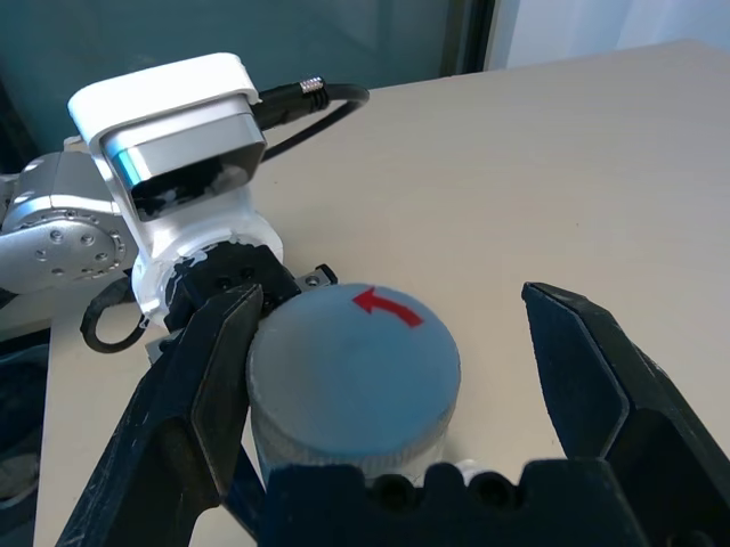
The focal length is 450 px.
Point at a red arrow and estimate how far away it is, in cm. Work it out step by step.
Position in the image: (366, 301)
Edges: (361, 294), (416, 326)
Size in the image = sqrt((416 - 361)**2 + (326 - 294)**2) = 64 px
True size ~ 1.8 cm
Depth = focal length * true size / size in the image = 450 * 1.8 / 64 = 12.7 cm
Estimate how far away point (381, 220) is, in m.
0.495
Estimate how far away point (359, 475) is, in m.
0.062
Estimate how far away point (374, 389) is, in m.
0.107
